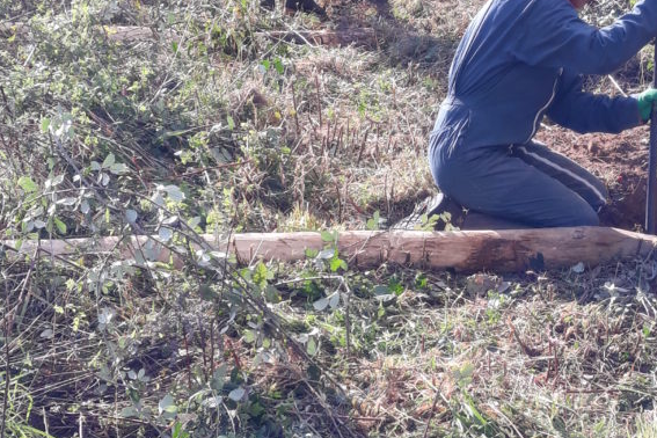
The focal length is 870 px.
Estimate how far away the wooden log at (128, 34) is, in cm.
534.4
